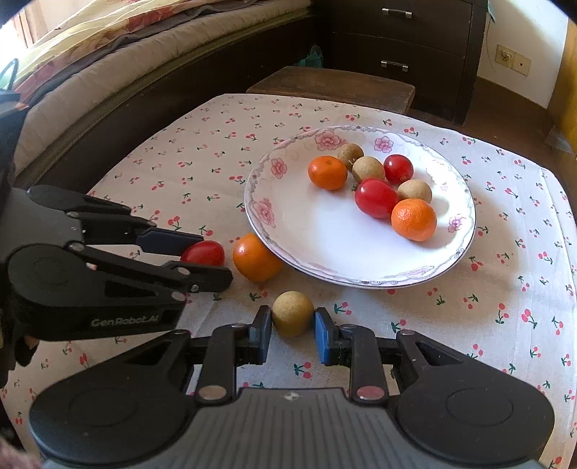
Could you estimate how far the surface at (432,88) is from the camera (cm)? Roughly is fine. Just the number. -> 67
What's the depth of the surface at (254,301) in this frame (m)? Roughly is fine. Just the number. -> 0.18
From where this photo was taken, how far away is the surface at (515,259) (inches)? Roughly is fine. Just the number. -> 7
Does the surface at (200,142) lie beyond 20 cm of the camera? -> Yes.
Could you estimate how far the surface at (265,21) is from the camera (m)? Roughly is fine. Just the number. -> 0.50
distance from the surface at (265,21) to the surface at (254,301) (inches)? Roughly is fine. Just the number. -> 28
